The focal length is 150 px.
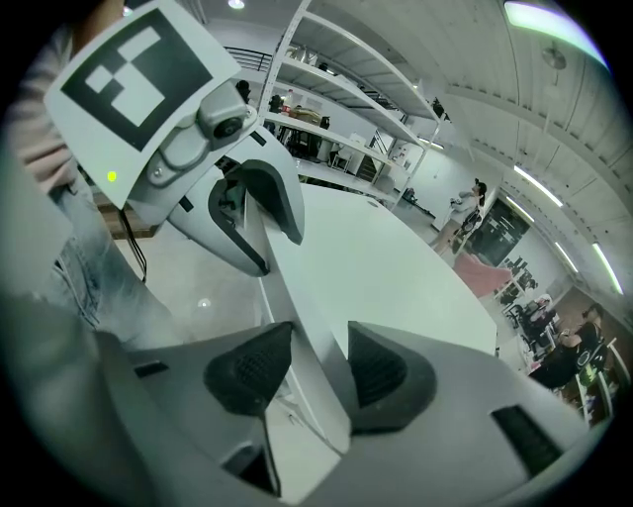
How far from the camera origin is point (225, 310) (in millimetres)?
817

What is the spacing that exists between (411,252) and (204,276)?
1251 mm

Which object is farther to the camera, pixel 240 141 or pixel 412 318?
pixel 412 318

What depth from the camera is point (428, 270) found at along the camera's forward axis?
15.34 inches

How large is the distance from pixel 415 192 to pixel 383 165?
12.258 ft

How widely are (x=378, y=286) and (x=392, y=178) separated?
228.1 cm

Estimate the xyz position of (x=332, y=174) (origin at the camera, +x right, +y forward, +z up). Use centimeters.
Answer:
(16.4, 159.9, 83.7)

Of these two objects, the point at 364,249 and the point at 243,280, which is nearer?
the point at 364,249

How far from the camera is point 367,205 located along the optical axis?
641 millimetres

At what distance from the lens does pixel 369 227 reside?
1.516 ft

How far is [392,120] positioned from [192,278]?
230.7cm

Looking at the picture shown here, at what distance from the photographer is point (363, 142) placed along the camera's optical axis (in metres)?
1.37

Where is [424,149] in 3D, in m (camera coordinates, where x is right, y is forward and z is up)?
(1.436, 1.528, 1.333)

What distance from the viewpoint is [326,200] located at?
0.51 metres

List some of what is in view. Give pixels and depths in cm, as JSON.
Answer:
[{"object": "white table", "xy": [396, 261], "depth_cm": 36.0}]

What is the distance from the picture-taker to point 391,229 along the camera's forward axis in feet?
1.71

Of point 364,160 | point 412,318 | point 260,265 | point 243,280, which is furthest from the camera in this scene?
point 364,160

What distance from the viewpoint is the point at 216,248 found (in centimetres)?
9.8
